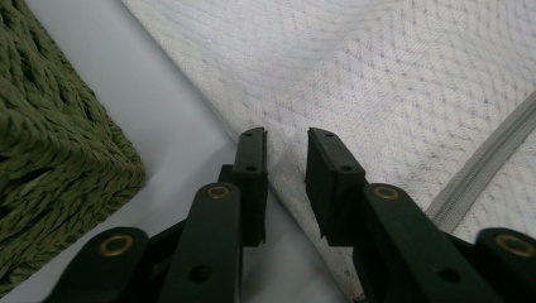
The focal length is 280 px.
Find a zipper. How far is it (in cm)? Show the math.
Pixel: (453, 202)
Endpoints: (476, 151), (498, 169)
Size in pixels = sqrt((498 - 476)**2 + (169 - 151)**2) = 28 px
Real size ~ 1.1 cm
Depth = focal length * real size / size in pixels = 280 * 1.1 / 28 = 11.0 cm
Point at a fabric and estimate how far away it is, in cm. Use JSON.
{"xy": [402, 73], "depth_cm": 12.7}
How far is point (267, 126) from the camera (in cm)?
10.9
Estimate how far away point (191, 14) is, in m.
0.13
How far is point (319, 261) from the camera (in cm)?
10.1
